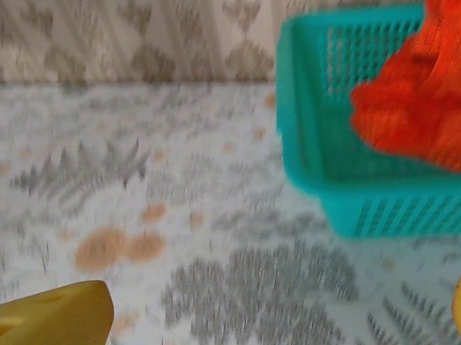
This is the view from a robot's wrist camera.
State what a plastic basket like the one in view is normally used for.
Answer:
Holding or storing items
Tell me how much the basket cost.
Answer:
The photo doesn't show a price, so I can't tell what the basket cost.
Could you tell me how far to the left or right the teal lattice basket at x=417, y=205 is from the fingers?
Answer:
9.3 cm to the right
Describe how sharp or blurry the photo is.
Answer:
The photo is blurry overall, with soft edges and little fine detail.
